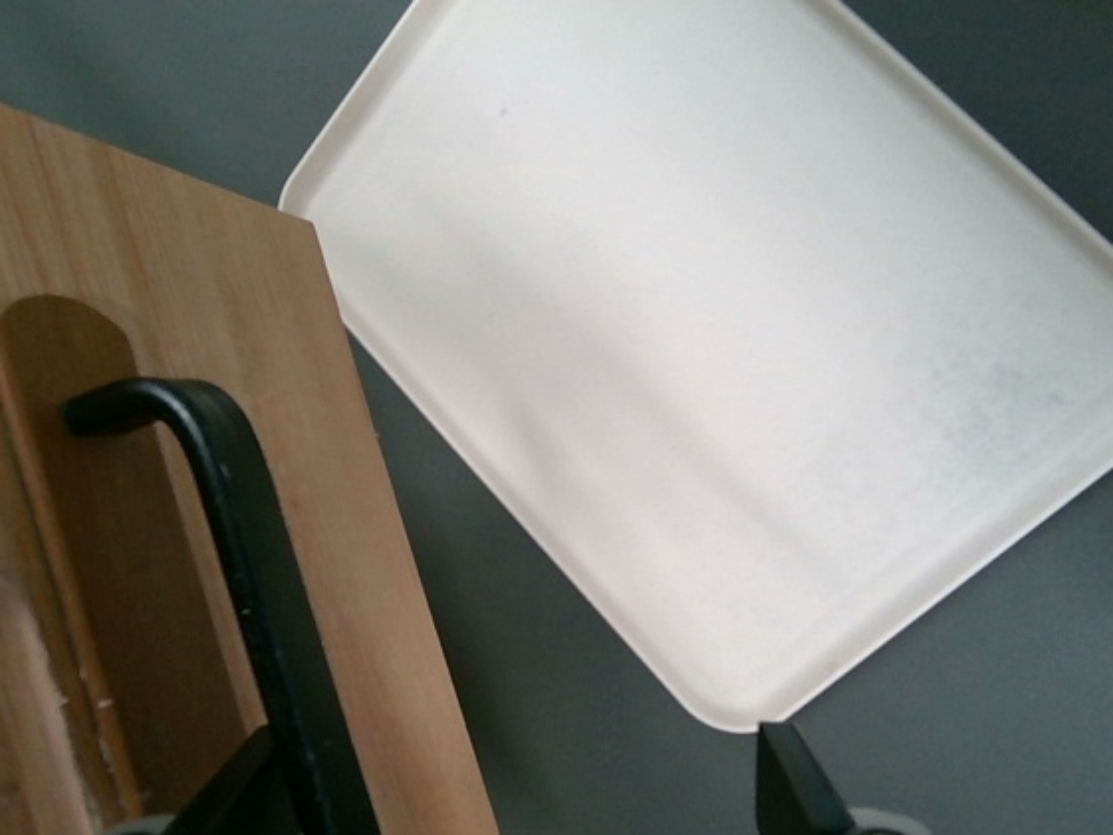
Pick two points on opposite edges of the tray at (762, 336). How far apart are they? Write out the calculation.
True size ~ 27.2 cm
Edges: (487, 481), (933, 87)
Size in the image = sqrt((933 - 487)**2 + (481 - 87)**2) = 595 px
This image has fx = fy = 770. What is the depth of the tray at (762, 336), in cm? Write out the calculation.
Distance = focal length * true size / size in the image = 770 * 27.2 / 595 = 35.2 cm
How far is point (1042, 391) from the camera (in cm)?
32.1
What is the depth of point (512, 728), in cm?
42.4
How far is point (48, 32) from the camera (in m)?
0.468
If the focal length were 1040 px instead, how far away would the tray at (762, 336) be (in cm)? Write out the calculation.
Distance = focal length * true size / size in the image = 1040 * 27.2 / 595 = 47.5 cm
